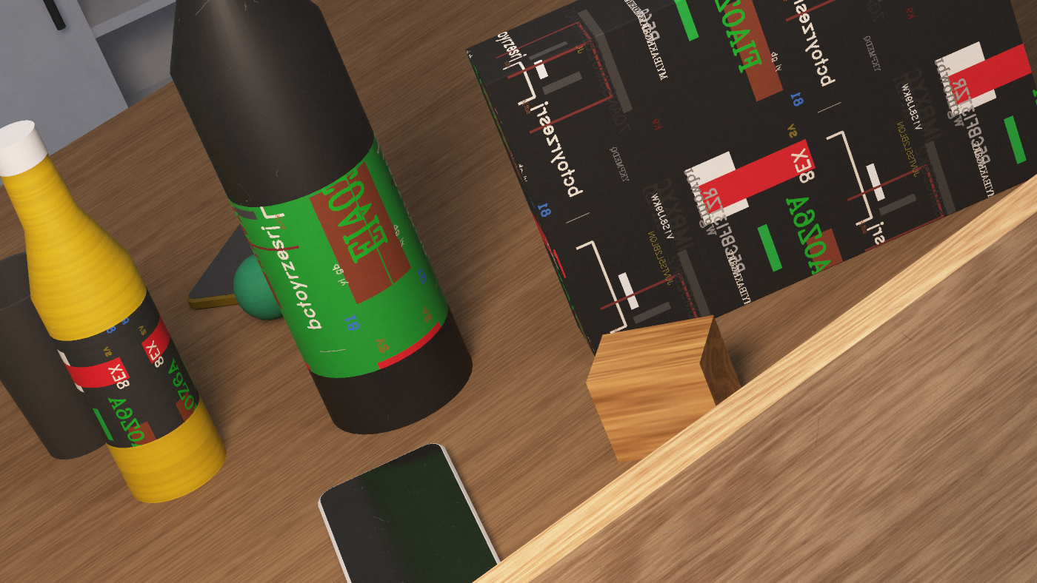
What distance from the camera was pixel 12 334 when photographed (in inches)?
63.64

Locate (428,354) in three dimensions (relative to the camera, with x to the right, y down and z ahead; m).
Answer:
(-0.050, 0.035, 1.554)

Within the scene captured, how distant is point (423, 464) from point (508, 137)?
18.5cm

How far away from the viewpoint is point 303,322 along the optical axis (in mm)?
1540

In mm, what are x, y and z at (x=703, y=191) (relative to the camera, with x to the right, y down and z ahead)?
(100, -54, 1509)

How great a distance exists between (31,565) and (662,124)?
440 millimetres

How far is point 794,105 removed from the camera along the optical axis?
150.0cm

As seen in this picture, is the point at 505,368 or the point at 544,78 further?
the point at 505,368

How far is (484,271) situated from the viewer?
5.536 feet

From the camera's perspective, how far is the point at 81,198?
1.997 meters

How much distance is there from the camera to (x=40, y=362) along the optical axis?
64.16 inches

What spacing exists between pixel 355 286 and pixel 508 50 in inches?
6.15

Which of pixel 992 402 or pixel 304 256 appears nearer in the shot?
pixel 992 402

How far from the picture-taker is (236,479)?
1.580 m

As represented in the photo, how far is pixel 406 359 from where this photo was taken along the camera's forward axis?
1.547m

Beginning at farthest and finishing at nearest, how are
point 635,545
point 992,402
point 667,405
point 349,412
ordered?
point 349,412
point 667,405
point 992,402
point 635,545

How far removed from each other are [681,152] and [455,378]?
19.1 cm

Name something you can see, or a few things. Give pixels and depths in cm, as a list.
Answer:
- block [658, 382]: 142.0 cm
